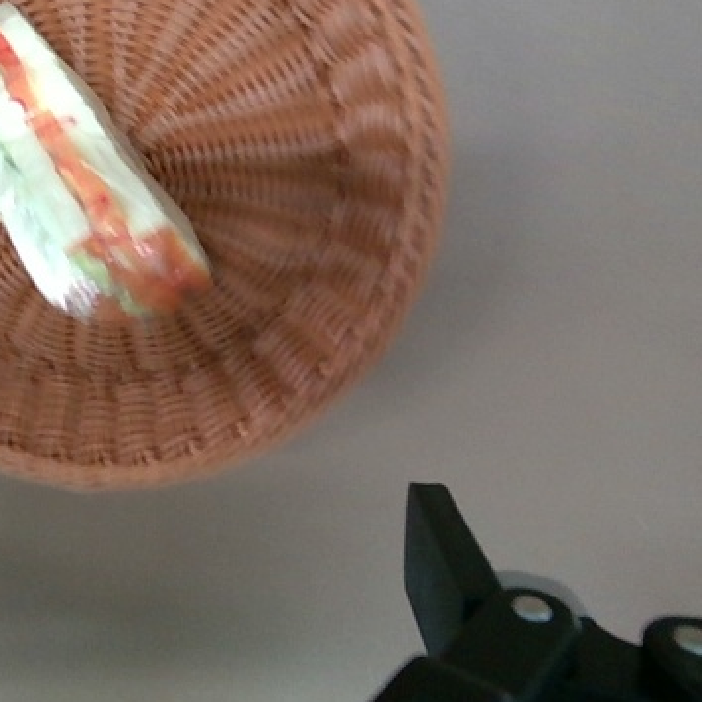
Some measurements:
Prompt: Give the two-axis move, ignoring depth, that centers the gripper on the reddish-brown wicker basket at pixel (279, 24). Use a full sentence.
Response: To aim the arm at the reddish-brown wicker basket, jog it 1.1 in right and 4.8 in up.

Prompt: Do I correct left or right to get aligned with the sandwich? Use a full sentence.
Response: To line up with the sandwich, the gripper must shift left.

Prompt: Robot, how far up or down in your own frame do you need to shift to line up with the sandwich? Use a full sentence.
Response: In the tool frame, the up-or-down offset from the tool line to the sandwich is 2.2 in up.

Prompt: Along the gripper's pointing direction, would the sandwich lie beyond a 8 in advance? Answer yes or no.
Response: No

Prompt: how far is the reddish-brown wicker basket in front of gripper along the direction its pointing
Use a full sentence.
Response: Looking down the gripper's axis, the fingertips are behind the reddish-brown wicker basket by 7.8 in.

